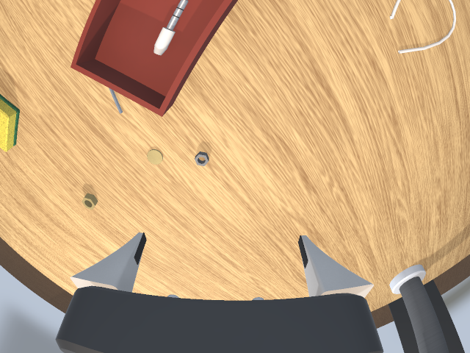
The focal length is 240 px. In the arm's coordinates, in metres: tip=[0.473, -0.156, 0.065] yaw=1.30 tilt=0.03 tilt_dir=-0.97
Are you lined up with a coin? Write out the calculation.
Coin: at (155, 157)
Where the gripper would land: (229, 145)
Offset right in the picture ≈ -0.080 m
Offset up in the picture ≈ -0.013 m
Picture right, in the arm's axes = (cos(yaw), sin(yaw)) = (cos(1.30), sin(1.30)) = (0.267, 0.964)
Picture up, in the arm's axes = (-sin(yaw), cos(yaw)) = (-0.964, 0.267)
Move = offset right × picture right + offset up × picture up = -0.080 × (0.267, 0.964) + (-0.013) × (-0.964, 0.267) = (-0.009, -0.081) m
New position = tip + move = (0.473, -0.156) + (-0.009, -0.081) = (0.464, -0.237) m
Distance to move = √((-0.009)² + (-0.081)²) = 0.081 m
Lined up (within 0.02 m)? 0.081 ≥ 0.02, so no
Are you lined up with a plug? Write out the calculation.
Plug: at (169, 31)
Where the gripper would land: (229, 145)
Offset right in the picture ≈ -0.050 m
Offset up in the picture ≈ 0.114 m
Picture right, in the arm's axes = (cos(yaw), sin(yaw)) = (cos(1.30), sin(1.30)) = (0.267, 0.964)
Picture up, in the arm's axes = (-sin(yaw), cos(yaw)) = (-0.964, 0.267)
Move = offset right × picture right + offset up × picture up = -0.050 × (0.267, 0.964) + 0.114 × (-0.964, 0.267) = (-0.123, -0.018) m
New position = tip + move = (0.473, -0.156) + (-0.123, -0.018) = (0.350, -0.174) m
Distance to move = √((-0.123)² + (-0.018)²) = 0.124 m
Lined up (within 0.02 m)? 0.124 ≥ 0.02, so no
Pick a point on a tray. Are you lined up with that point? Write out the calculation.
Tray: at (132, 42)
Where the gripper would land: (229, 145)
Offset right in the picture ≈ -0.089 m
Offset up in the picture ≈ 0.108 m
Picture right, in the arm's axes = (cos(yaw), sin(yaw)) = (cos(1.30), sin(1.30)) = (0.267, 0.964)
Picture up, in the arm's axes = (-sin(yaw), cos(yaw)) = (-0.964, 0.267)
Move = offset right × picture right + offset up × picture up = -0.089 × (0.267, 0.964) + 0.108 × (-0.964, 0.267) = (-0.128, -0.057) m
New position = tip + move = (0.473, -0.156) + (-0.128, -0.057) = (0.345, -0.213) m
Distance to move = √((-0.128)² + (-0.057)²) = 0.140 m
Lined up (within 0.02 m)? 0.140 ≥ 0.02, so no
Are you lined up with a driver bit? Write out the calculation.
Driver bit: at (116, 101)
Where the gripper would land: (229, 145)
Offset right in the picture ≈ -0.114 m
Offset up in the picture ≈ 0.052 m
Picture right, in the arm's axes = (cos(yaw), sin(yaw)) = (cos(1.30), sin(1.30)) = (0.267, 0.964)
Picture up, in the arm's axes = (-sin(yaw), cos(yaw)) = (-0.964, 0.267)
Move = offset right × picture right + offset up × picture up = -0.114 × (0.267, 0.964) + 0.052 × (-0.964, 0.267) = (-0.081, -0.096) m
New position = tip + move = (0.473, -0.156) + (-0.081, -0.096) = (0.392, -0.252) m
Distance to move = √((-0.081)² + (-0.096)²) = 0.126 m
Lined up (within 0.02 m)? 0.126 ≥ 0.02, so no
